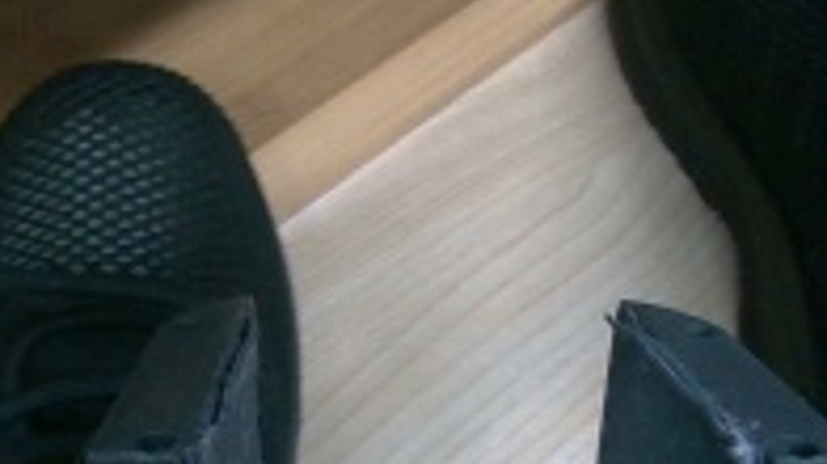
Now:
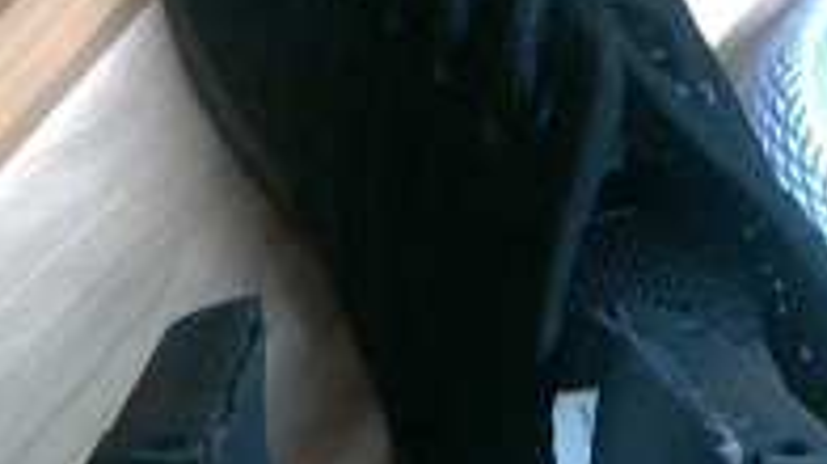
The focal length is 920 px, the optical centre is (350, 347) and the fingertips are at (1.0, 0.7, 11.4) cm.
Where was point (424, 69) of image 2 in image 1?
out of view
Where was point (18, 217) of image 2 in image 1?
[484, 119]
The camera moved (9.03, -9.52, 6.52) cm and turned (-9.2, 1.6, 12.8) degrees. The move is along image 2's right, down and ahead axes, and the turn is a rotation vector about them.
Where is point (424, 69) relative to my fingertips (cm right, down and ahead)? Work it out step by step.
Match in image 1: out of view, so can't triangulate
Depth by eye ≈ 12.4 cm
Right of the camera = (x - centre x) * depth / focal length = (424 - 350) * 12.4 / 920 = 1.0 cm
Down from the camera = (y - centre y) * depth / focal length = (69 - 347) * 12.4 / 920 = -3.7 cm
Offset = (right, down, depth) - fingertips = (1.0, -3.7, 12.4) - (1.0, 0.7, 11.4) = (0.0, -4.4, 1.0) cm
Between the fingers? no
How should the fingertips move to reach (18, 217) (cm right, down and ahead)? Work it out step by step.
Match in image 1: (484, 119)
Lens distortion: small
Corrected for the turn = (484, 119) rotated by (9.2, -1.6, -12.8) degrees = (391, -67)
Disparity in x = 391 - 18 = 373 px
Pixels from centre = 391 - 350 = 41 px
Depth = (focal length * move right - pixels from centre * move ahead) / disparity = (920 * 9.03 - 41 * 6.52) / 373 = (8307.6 - 267.32) / 373 = 8040.28 / 373 = 21.6 cm
Right of the camera = (x - centre x) * depth / focal length = (18 - 350) * 21.6 / 920 = -7.8 cm
Down from the camera = (y - centre y) * depth / focal length = (217 - 347) * 21.6 / 920 = -3.1 cm
Offset = (right, down, depth) - fingertips = (-7.8, -3.1, 21.6) - (1.0, 0.7, 11.4) = (-8.8, -3.8, 10.2) cm
Between the fingers? no
